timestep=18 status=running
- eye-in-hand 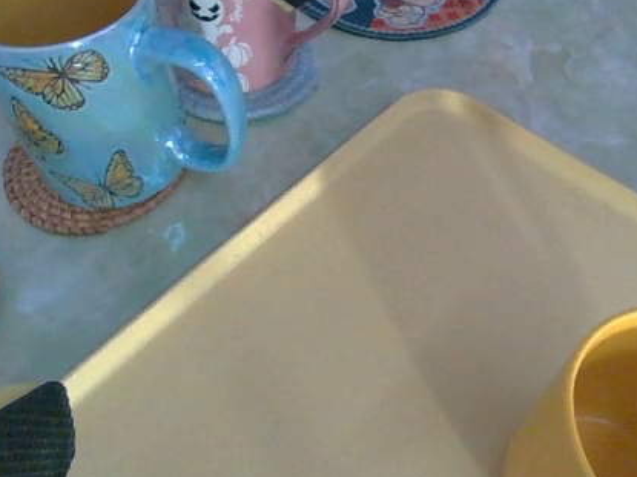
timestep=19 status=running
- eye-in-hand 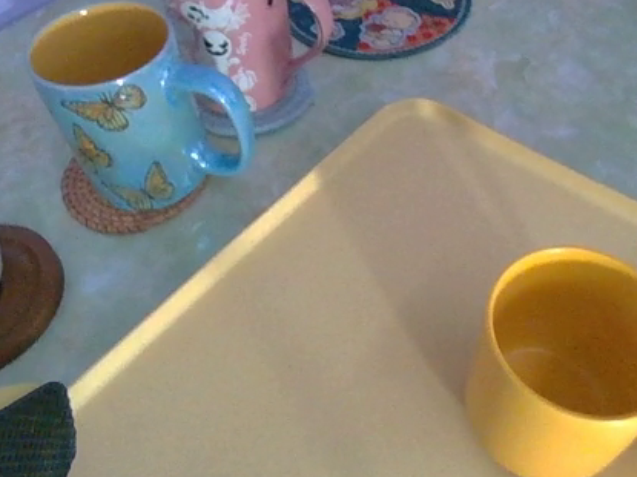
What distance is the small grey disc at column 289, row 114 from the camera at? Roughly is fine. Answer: About 47 cm from the camera.
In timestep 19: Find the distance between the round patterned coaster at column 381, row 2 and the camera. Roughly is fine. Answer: Around 55 cm.
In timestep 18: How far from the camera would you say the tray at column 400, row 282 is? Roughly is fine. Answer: Looks like 32 cm.
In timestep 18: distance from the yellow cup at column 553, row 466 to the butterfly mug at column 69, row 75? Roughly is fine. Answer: Approximately 24 cm.
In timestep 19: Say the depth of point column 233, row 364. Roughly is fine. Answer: Point column 233, row 364 sits about 36 cm away.
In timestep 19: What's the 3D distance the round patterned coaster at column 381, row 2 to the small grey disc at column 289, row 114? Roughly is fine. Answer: Around 17 cm.
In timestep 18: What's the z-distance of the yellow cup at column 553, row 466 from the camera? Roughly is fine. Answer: I'd say 19 cm.
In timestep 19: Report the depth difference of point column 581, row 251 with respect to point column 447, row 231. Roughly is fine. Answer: Something like -13 cm.
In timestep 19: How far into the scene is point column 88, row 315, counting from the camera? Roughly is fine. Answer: About 39 cm.
